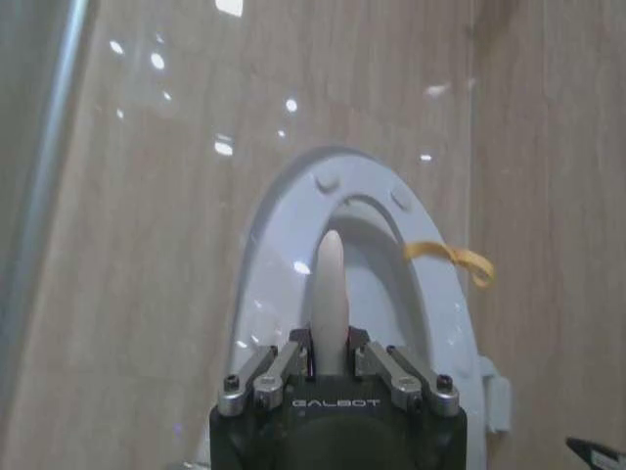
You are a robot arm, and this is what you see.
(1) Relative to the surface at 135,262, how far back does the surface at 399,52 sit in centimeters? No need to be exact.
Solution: 30 cm
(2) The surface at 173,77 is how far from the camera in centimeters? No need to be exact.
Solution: 78 cm
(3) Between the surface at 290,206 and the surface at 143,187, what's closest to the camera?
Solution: the surface at 290,206
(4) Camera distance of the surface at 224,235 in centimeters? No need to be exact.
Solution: 74 cm
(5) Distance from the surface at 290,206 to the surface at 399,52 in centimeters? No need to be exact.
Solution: 71 cm
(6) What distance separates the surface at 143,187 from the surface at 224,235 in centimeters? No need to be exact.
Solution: 19 cm
